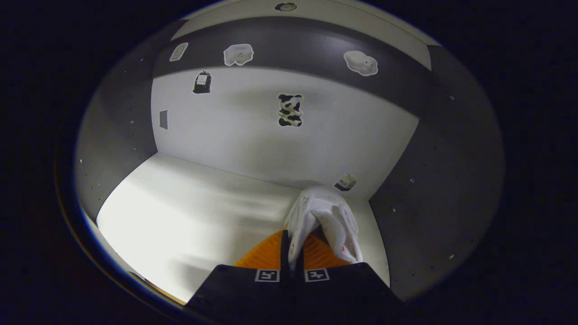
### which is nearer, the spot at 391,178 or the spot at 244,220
the spot at 244,220

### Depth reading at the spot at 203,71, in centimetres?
around 14.2 cm

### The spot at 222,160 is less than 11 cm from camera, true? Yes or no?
no

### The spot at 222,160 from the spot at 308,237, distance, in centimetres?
around 20.2 cm

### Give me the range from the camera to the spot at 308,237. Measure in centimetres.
around 11.8 cm

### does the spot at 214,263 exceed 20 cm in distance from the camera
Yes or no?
no

